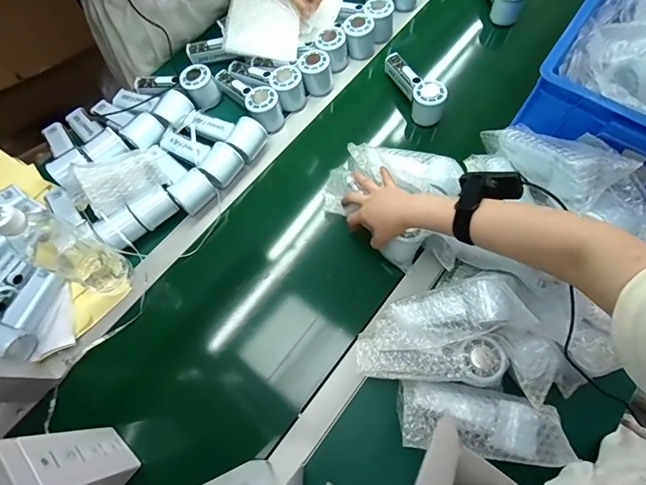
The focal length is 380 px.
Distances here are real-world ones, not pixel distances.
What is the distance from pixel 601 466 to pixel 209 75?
0.808 metres

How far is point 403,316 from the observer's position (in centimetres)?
50.6

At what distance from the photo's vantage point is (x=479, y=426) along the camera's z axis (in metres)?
0.445

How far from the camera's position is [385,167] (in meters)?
0.584

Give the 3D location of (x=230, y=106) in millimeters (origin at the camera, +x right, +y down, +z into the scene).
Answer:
(-181, -269, 745)

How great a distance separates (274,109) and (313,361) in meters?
1.981

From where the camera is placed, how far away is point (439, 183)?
57.1cm

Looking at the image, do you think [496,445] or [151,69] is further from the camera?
[151,69]

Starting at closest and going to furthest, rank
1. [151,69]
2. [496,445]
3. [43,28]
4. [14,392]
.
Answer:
[496,445] < [14,392] < [151,69] < [43,28]

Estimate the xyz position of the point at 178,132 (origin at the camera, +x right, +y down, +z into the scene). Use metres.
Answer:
(-0.252, -0.193, 0.667)

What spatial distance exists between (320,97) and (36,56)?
2.604 ft

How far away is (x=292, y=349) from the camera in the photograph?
8.078 feet

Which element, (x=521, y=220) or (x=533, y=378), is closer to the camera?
(x=521, y=220)

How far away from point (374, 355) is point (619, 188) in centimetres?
41.5

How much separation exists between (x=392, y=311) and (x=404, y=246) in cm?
10.8

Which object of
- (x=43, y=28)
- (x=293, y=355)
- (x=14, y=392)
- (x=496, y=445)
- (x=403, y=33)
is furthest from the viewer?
(x=293, y=355)

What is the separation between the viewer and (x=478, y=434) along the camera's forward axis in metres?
0.444

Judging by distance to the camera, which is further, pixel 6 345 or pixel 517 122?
pixel 517 122

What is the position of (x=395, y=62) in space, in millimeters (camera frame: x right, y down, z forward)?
(137, -337, 697)

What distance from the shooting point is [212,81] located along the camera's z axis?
27.54 inches

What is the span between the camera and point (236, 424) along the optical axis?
110.2cm

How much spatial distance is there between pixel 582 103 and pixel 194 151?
58.7 cm

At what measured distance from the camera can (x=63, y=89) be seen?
111.9 cm
